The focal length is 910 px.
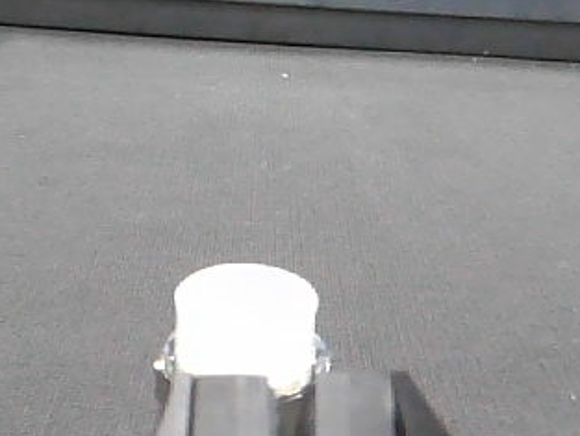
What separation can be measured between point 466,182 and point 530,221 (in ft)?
0.208

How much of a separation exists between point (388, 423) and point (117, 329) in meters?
0.322

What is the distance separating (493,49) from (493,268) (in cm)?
54.4

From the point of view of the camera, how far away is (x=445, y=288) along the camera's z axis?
46.6cm

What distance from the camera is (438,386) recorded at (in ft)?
1.264

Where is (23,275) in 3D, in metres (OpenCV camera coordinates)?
(-0.130, 0.028, 0.450)

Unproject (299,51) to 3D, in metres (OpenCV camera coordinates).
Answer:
(0.009, -0.166, 0.907)

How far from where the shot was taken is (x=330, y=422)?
0.099m

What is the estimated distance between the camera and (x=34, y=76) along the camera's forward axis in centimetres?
76.5

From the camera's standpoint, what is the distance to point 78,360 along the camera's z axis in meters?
0.386

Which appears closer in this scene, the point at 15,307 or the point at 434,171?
the point at 15,307

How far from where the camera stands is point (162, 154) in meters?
0.616

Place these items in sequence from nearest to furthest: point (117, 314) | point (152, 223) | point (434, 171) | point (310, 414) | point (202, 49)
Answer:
point (310, 414) < point (117, 314) < point (152, 223) < point (434, 171) < point (202, 49)

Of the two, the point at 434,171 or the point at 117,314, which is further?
the point at 434,171

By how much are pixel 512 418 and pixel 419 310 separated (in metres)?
0.087

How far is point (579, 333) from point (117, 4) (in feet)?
2.071

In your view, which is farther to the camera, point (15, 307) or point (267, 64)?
point (267, 64)

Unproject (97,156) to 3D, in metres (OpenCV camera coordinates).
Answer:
(-0.127, -0.041, 0.604)

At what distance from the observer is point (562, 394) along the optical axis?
15.17 inches

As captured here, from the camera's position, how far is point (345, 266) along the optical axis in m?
0.481

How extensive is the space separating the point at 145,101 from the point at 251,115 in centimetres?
8.7

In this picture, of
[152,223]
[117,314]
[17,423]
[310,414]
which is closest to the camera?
[310,414]

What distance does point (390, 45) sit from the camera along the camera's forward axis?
3.177ft
